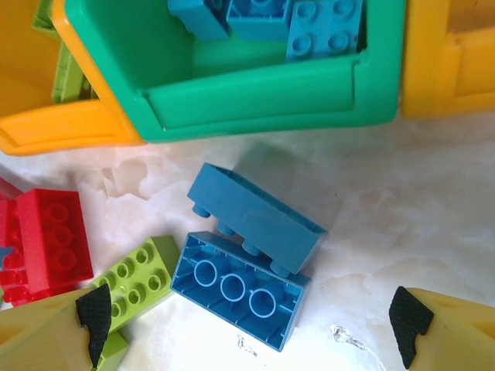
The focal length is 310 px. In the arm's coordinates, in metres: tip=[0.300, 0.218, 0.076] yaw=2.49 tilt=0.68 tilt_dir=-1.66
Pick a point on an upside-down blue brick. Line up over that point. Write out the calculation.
Upside-down blue brick: pixel (236, 290)
Going straight down, the gripper lands at: (288, 279)
Error right in the picture: about -0.027 m
Error up in the picture: about -0.008 m
Picture right, in the arm's axes = (cos(yaw), sin(yaw)) = (cos(2.49), sin(2.49)) = (-0.795, 0.606)
Picture up, in the arm's axes = (-sin(yaw), cos(yaw)) = (-0.606, -0.795)
Move = error right * picture right + error up * picture up = -0.027 * (-0.795, 0.606) + (-0.008) * (-0.606, -0.795) = (0.026, -0.010) m
Goal = tip + move = (0.300, 0.218) + (0.026, -0.010) = (0.326, 0.208) m
Length of the move = sqrt(0.026^2 + (-0.010)^2) = 0.028 m
Lined up already (within 0.02 m)? 0.028 >= 0.02, so no
